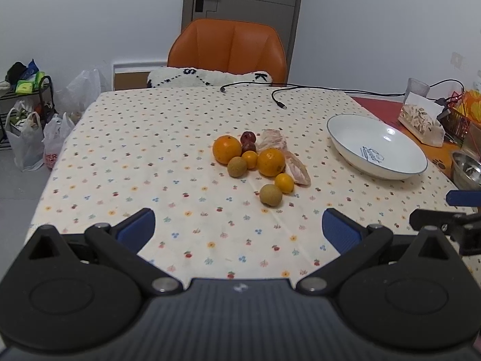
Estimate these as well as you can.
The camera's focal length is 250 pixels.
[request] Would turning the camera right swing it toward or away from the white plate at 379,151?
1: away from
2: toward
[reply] 2: toward
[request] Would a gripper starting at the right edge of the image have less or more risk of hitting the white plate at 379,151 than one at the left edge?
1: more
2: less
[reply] 1: more
